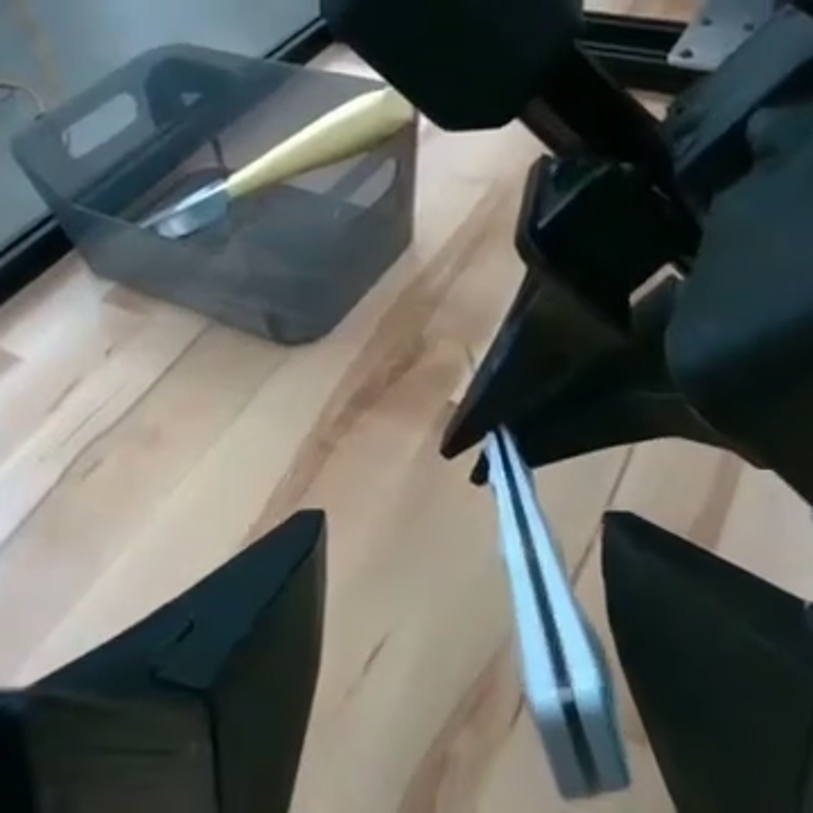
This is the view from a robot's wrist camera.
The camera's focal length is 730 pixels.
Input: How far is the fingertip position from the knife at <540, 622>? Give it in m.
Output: around 0.018 metres
